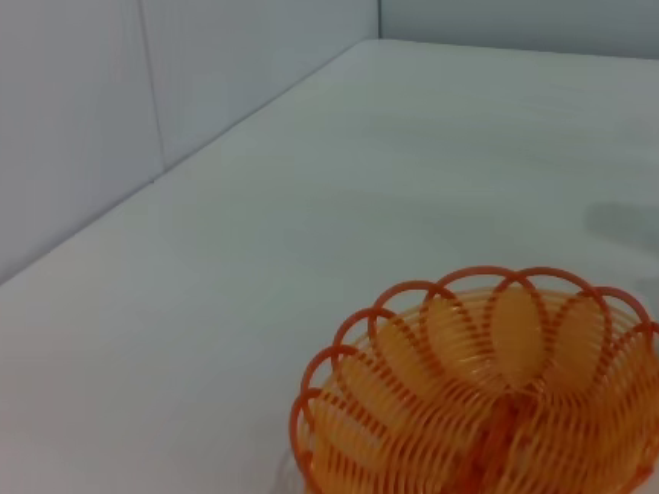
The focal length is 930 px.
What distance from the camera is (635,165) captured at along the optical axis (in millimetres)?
646

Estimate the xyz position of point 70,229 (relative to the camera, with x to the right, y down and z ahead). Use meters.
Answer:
(-0.154, -0.010, 0.569)

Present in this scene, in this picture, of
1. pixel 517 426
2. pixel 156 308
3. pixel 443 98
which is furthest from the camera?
pixel 443 98

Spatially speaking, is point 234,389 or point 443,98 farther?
point 443,98

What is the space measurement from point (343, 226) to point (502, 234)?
0.318 feet

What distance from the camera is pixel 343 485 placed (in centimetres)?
33.5

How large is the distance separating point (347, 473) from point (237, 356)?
124 millimetres

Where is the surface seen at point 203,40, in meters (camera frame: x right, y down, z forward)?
(-0.088, -0.146, 0.665)

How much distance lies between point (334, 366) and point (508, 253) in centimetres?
20.3

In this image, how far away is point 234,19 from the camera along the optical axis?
697 millimetres

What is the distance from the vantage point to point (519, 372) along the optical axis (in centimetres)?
39.8

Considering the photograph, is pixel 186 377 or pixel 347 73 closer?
pixel 186 377

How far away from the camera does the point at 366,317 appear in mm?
390

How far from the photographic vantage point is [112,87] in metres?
0.581

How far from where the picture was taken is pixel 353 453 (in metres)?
0.350

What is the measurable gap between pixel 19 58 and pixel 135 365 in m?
0.181

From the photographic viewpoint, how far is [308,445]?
33.4cm

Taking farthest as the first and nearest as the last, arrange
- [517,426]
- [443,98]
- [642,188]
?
[443,98] → [642,188] → [517,426]

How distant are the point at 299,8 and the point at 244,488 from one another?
1.686ft

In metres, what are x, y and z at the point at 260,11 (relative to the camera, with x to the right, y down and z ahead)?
(-0.054, -0.183, 0.731)

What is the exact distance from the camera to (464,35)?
0.914 metres

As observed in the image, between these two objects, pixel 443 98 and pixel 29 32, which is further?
pixel 443 98

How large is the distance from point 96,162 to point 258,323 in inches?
6.85
